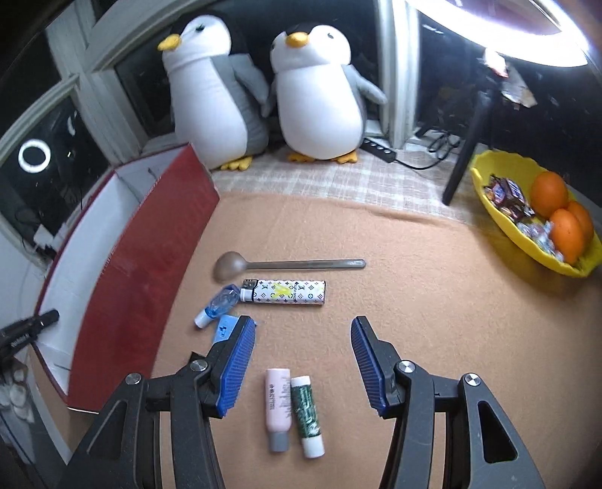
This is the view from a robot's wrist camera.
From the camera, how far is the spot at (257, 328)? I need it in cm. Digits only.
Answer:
21.3
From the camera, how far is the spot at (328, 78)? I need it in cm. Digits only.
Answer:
22.2
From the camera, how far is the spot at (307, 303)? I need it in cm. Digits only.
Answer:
21.5
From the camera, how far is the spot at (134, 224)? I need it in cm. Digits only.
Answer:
17.7
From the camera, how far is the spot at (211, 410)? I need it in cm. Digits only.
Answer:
6.1
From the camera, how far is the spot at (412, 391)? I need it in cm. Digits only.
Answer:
6.2
